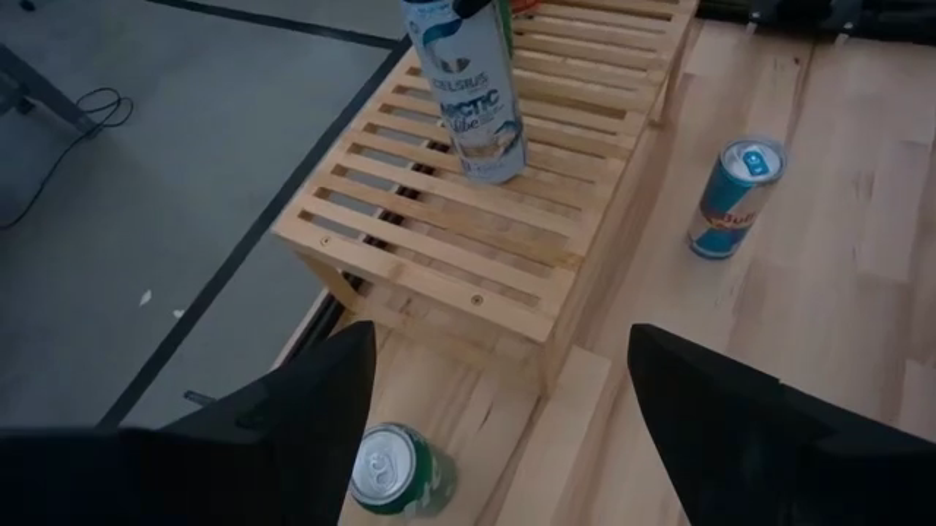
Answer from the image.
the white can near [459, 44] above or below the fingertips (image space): Above
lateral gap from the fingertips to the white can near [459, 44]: Left 0.7 inches
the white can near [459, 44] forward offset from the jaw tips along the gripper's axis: 8.2 inches
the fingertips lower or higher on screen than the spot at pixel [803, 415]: Higher
